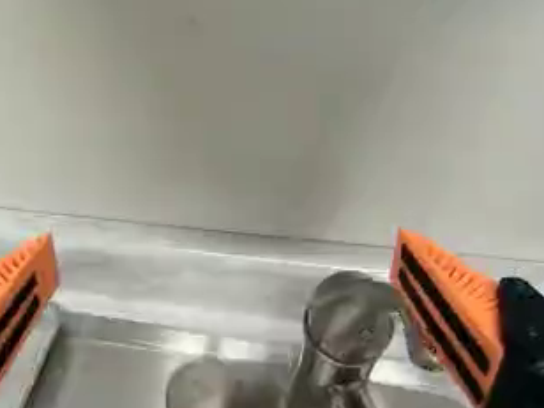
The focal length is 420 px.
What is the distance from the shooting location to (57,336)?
0.412 meters

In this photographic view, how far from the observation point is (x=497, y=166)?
1.003 feet

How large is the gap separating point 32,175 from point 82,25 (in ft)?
0.560

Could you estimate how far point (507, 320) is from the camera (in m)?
0.124

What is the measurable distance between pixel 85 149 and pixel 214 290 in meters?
0.181

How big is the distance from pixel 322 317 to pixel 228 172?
131 millimetres

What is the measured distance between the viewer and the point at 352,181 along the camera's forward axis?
0.325 metres

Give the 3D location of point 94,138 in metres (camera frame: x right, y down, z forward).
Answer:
(-0.137, -0.049, 0.308)

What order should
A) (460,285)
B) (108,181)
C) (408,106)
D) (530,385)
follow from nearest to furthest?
(530,385) → (460,285) → (408,106) → (108,181)

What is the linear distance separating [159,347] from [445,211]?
0.931ft

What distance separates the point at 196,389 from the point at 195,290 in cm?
8.3

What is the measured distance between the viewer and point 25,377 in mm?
382

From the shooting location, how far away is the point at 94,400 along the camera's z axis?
0.383 m

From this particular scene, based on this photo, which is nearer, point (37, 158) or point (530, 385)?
point (530, 385)

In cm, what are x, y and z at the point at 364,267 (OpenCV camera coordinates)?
(7.7, 5.3, 38.0)

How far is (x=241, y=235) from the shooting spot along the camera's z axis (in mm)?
386

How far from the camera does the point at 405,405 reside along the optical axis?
1.288 feet

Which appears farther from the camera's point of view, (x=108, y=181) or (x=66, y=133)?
(x=108, y=181)

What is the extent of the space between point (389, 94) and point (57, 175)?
0.900 feet

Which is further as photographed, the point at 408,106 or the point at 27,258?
the point at 408,106

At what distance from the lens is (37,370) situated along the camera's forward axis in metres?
0.380

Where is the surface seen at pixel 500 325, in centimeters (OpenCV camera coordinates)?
(6.0, 3.2, 12.5)

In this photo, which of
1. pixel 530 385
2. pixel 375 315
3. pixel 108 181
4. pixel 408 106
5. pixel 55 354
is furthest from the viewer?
pixel 55 354
